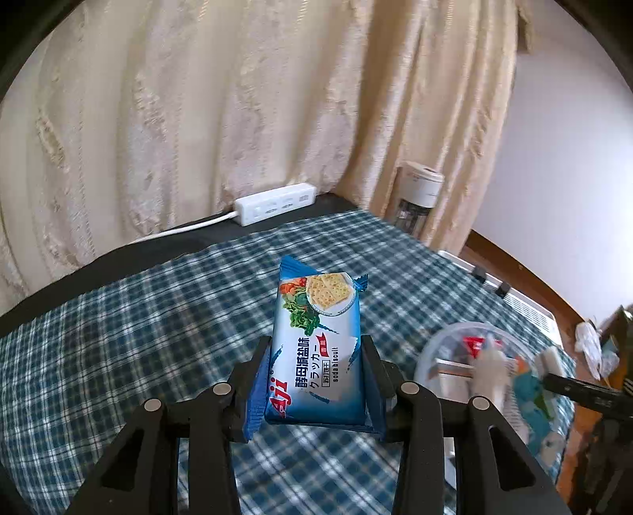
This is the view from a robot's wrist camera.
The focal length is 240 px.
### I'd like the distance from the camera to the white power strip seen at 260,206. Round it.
43 centimetres

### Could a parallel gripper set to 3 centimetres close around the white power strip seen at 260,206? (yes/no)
no

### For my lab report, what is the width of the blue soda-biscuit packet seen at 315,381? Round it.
4 centimetres

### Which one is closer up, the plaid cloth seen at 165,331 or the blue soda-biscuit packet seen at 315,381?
the blue soda-biscuit packet

